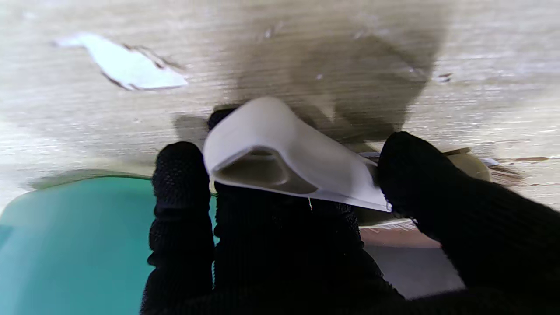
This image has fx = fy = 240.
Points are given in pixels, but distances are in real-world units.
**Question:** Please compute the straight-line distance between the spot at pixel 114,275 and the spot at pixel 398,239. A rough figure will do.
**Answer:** roughly 44 cm

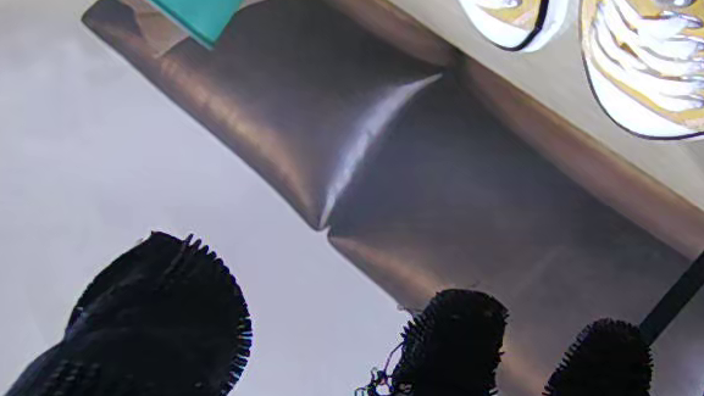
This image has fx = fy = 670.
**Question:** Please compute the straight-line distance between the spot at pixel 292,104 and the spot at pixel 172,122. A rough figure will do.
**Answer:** roughly 14 cm

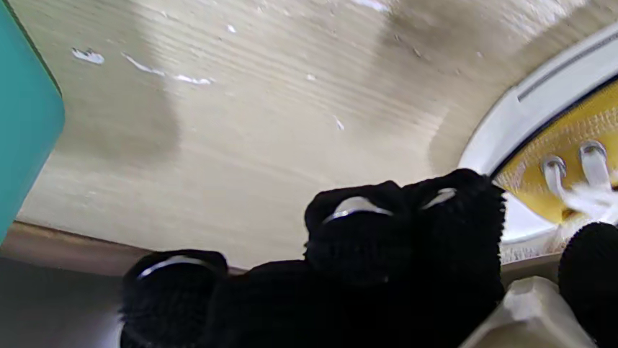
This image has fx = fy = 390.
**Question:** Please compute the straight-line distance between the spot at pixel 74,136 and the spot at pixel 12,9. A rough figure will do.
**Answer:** roughly 9 cm

